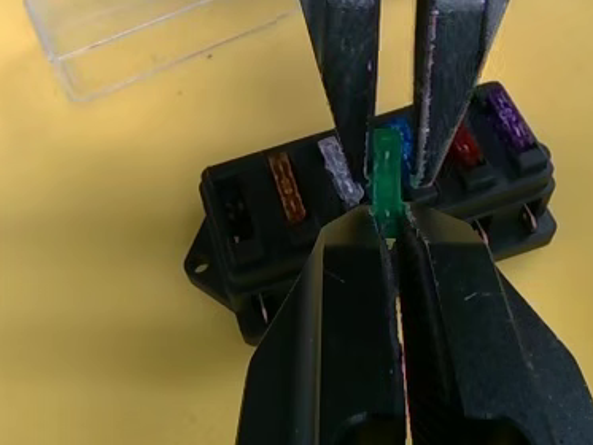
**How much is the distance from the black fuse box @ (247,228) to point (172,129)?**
About 6.7 cm.

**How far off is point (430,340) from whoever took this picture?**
About 6.8 cm.

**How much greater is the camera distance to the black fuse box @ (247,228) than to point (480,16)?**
About 7.3 cm.

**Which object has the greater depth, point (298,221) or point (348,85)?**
Point (298,221).

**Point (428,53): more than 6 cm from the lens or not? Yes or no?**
Yes.

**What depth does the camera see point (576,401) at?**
About 6.2 cm.

